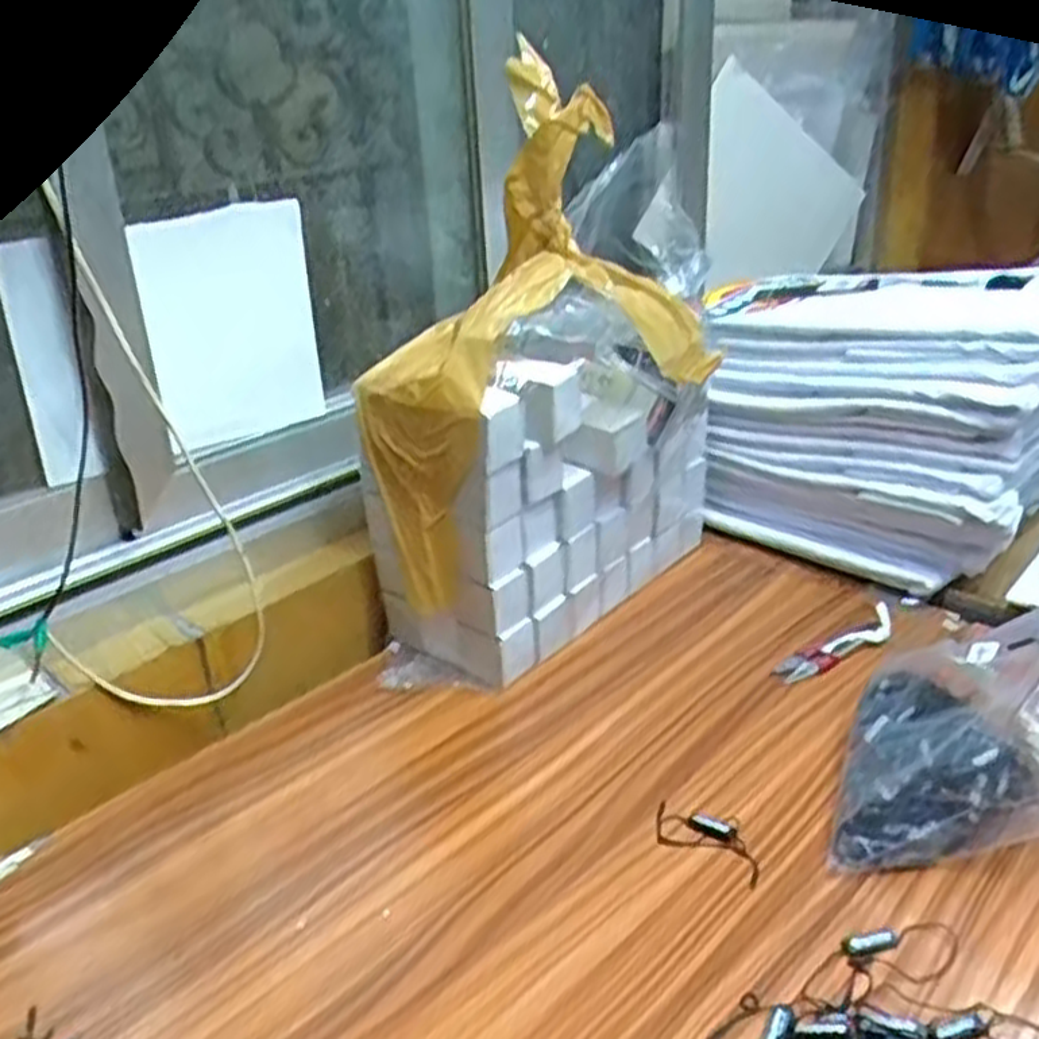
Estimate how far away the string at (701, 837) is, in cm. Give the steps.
Edge pixels: (655, 814), (757, 863)
Actual span across the line of sight ~ 6.7 cm
Span in pixels = sqrt((757 - 655)**2 + (863 - 814)**2) = 113 px
Focal length ~ 980 px
Depth = focal length * actual span / span in pixels = 980 * 6.7 / 113 = 58.1 cm
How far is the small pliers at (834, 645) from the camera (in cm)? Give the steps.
Edge pixels: (782, 682), (890, 615)
Actual span across the line of sight ~ 9.6 cm
Span in pixels = sqrt((890 - 782)**2 + (682 - 615)**2) = 127 px
Depth = focal length * actual span / span in pixels = 980 * 9.6 / 127 = 74.1 cm
